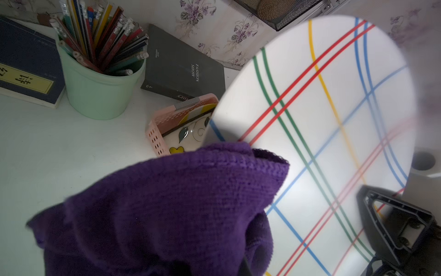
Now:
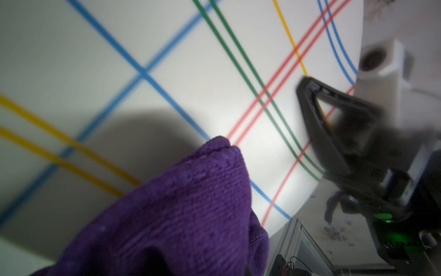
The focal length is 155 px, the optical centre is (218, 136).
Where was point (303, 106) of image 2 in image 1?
moved
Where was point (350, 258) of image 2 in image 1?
out of view
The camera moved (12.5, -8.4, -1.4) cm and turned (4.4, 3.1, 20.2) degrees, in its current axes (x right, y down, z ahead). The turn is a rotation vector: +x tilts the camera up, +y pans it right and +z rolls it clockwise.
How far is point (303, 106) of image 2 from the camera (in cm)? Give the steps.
Same point in image 1: it moved, so can't triangulate
Depth by eye ≈ 12.4 cm
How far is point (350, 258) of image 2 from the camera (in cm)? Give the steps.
Same point in image 1: out of view, so can't triangulate
Depth by eye ≈ 65.9 cm
